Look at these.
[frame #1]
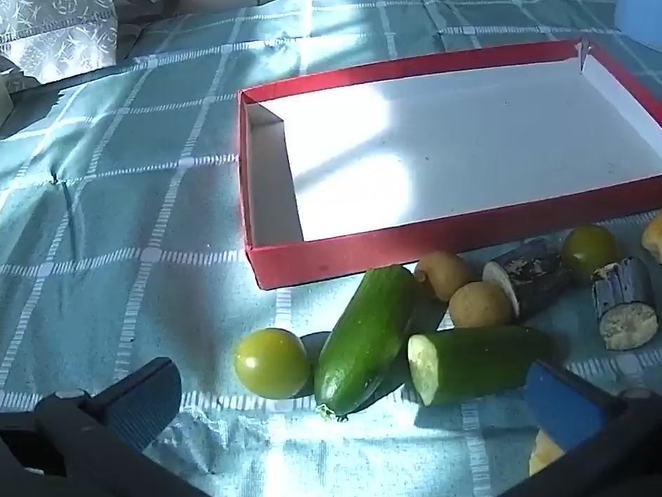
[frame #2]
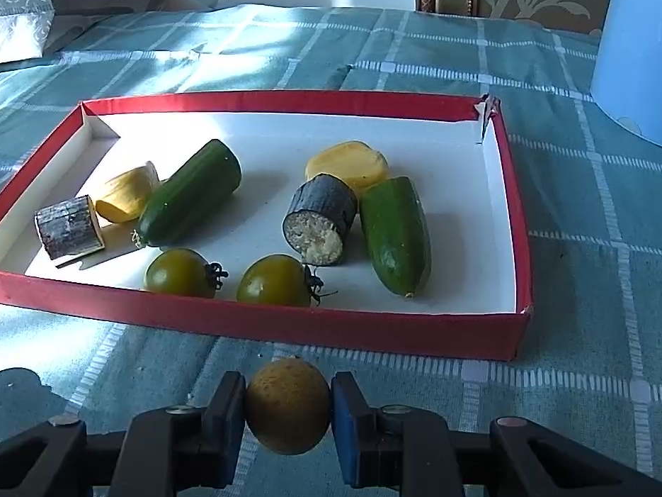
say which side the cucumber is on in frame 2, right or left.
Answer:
left
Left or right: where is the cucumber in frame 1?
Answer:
right
